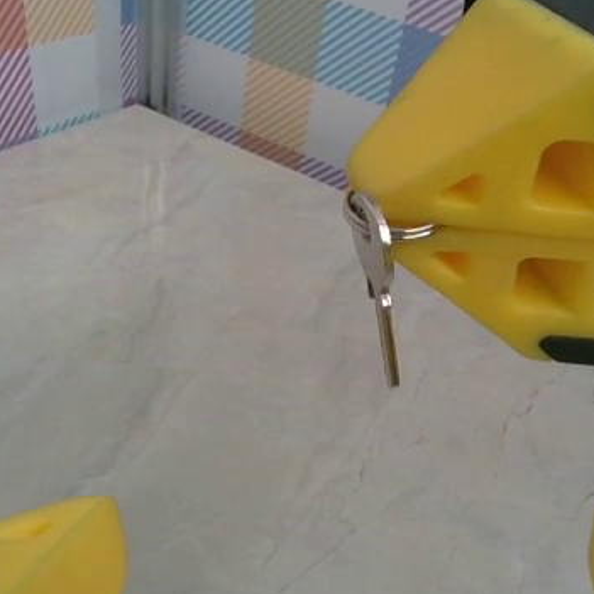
To reach the key, how far do I go left or right, up or down, forward or back, in inches? Digits only. Use signs: + is right and up and forward. (0.1, 1.4, 0.7)
